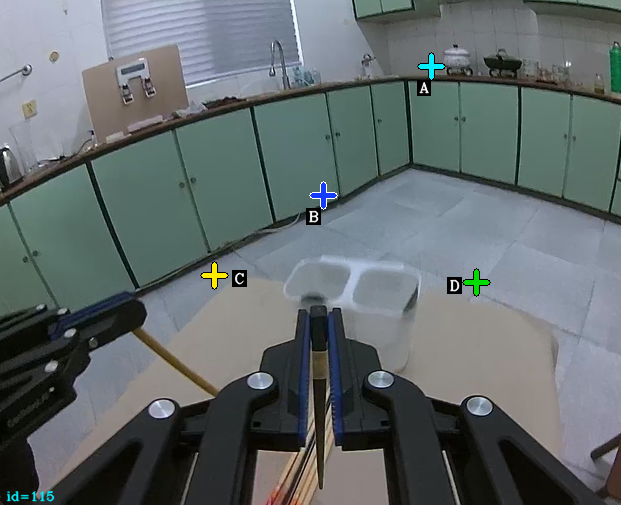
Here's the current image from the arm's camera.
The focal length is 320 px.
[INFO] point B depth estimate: 6.6 ft
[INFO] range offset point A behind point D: 3.8 ft
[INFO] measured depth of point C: 5.2 ft
